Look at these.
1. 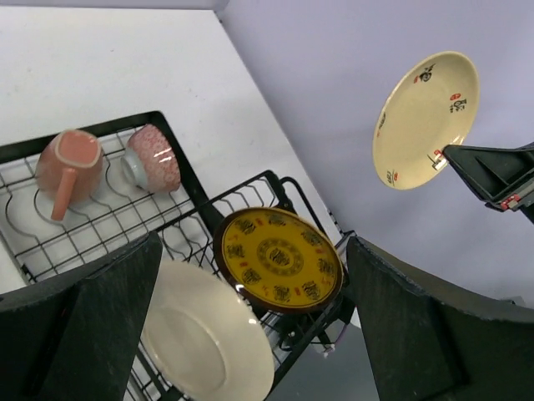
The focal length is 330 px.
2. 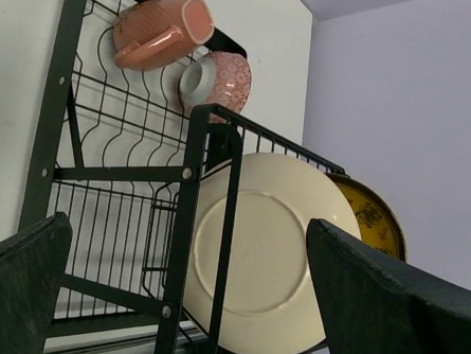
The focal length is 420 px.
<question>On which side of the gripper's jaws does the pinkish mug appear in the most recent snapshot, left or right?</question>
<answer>left</answer>
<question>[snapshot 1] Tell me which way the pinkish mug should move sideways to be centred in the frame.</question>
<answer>right</answer>
